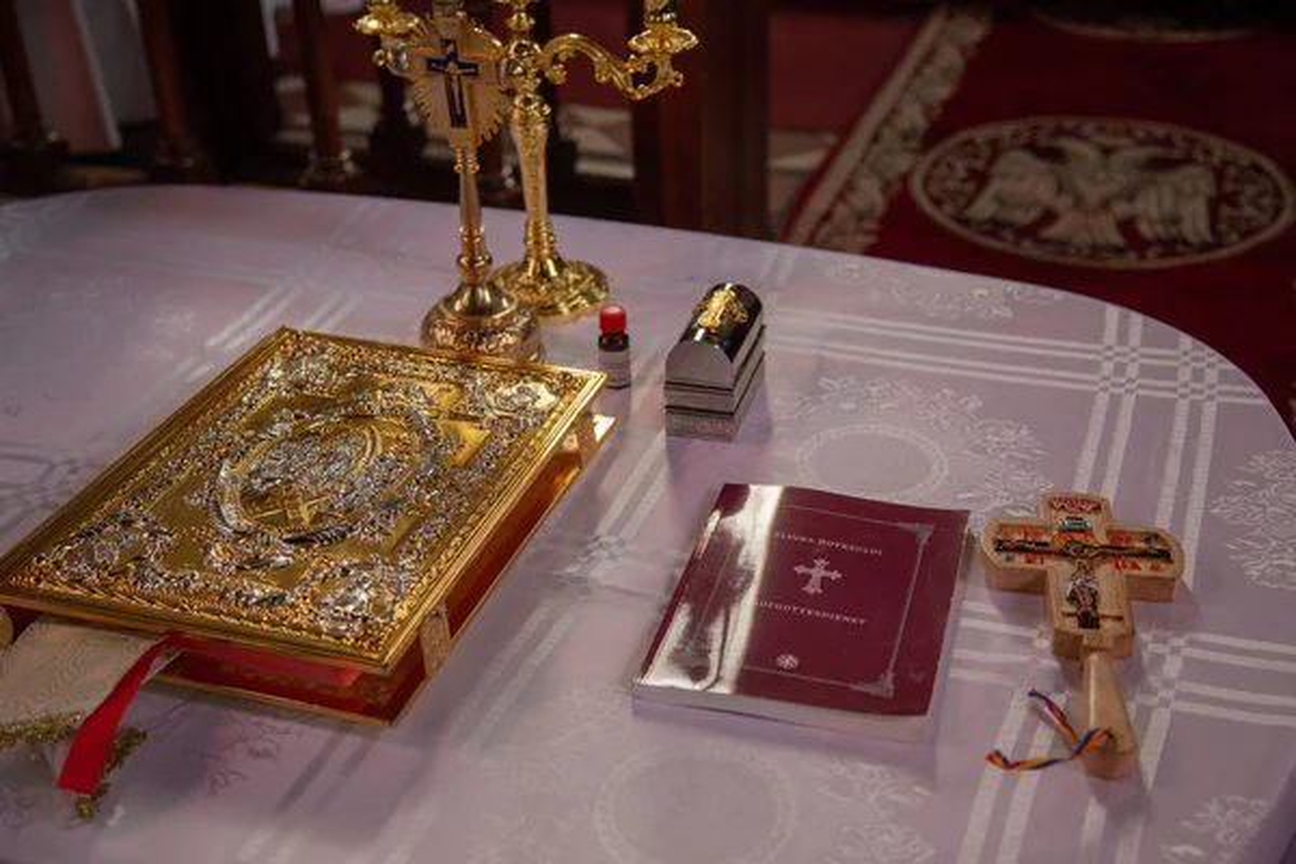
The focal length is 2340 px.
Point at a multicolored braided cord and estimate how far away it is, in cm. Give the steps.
Pixel: (1068, 733)
Edges: (990, 763), (1109, 729)
Span in the image = sqrt((1109 - 990)**2 + (763 - 729)**2) = 124 px
Actual span ~ 6.7 cm
Distance = focal length * actual span / span in the image = 2340 * 6.7 / 124 = 126.4 cm
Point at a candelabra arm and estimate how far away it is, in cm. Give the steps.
Pixel: (616, 68)
Edges: (536, 61), (696, 44)
Span in the image = sqrt((696 - 536)**2 + (61 - 44)**2) = 161 px
Actual span ~ 10.8 cm
Distance = focal length * actual span / span in the image = 2340 * 10.8 / 161 = 157.0 cm
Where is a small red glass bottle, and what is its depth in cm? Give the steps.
Pixel: (614, 346)
Edges: (610, 307), (618, 385)
Span in the image = sqrt((618 - 610)**2 + (385 - 307)**2) = 78 px
Actual span ~ 5.3 cm
Distance = focal length * actual span / span in the image = 2340 * 5.3 / 78 = 159.0 cm
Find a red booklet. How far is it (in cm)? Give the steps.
Pixel: (811, 610)
Edges: (655, 640), (953, 584)
Span in the image = sqrt((953 - 655)**2 + (640 - 584)**2) = 303 px
Actual span ~ 17.6 cm
Distance = focal length * actual span / span in the image = 2340 * 17.6 / 303 = 135.9 cm
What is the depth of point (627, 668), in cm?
134.1
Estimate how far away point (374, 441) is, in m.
1.470
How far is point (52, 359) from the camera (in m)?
1.667
